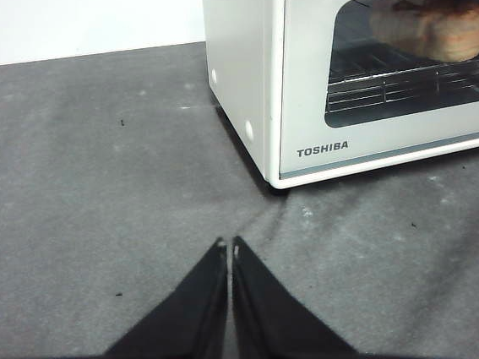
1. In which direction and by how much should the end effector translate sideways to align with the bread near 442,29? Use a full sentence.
I need to move sideways to line up with the bread near 442,29, and the move is 16.7 centimeters to the right.
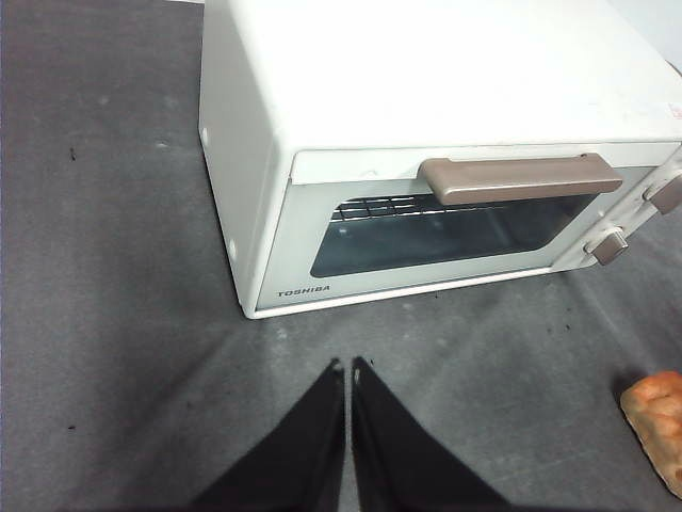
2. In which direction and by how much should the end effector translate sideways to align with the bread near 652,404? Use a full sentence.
I need to move sideways to line up with the bread near 652,404, and the move is 25.8 centimeters to the right.
